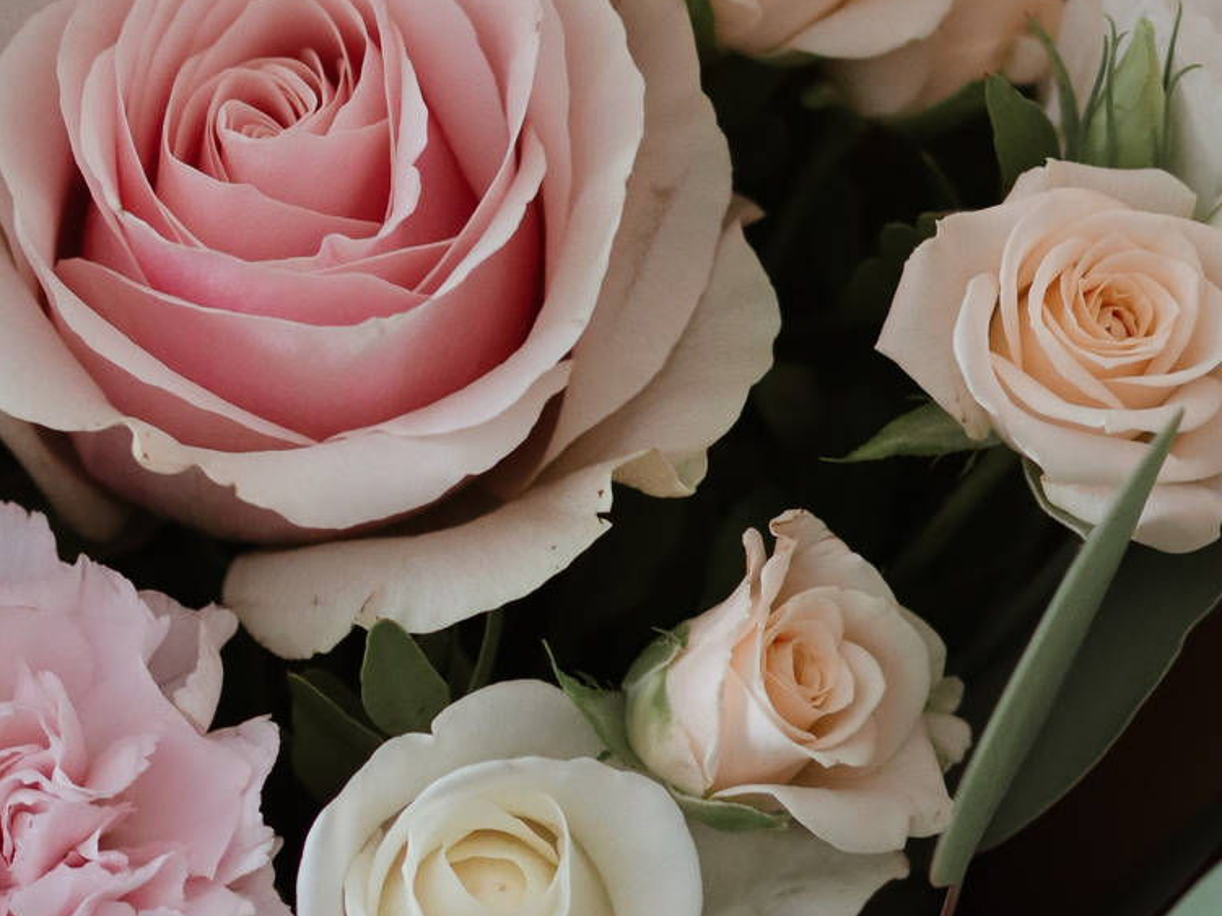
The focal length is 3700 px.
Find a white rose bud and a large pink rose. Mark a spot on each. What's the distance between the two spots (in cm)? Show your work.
White rose bud: pixel (804, 698), depth ≈ 36.0 cm
Large pink rose: pixel (314, 213), depth ≈ 37.6 cm
Offset across the image ≈ 6.7 cm
Depth offset = 37.6 - 36.0 = 1.6 cm
Distance = √(offset across the image² + depth offset²) = √(6.7² + 1.6²) = 6.9 cm
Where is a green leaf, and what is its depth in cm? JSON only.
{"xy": [1045, 672], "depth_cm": 34.9}
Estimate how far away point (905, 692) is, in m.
0.367
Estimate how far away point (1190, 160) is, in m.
0.390
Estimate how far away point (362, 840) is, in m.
0.364
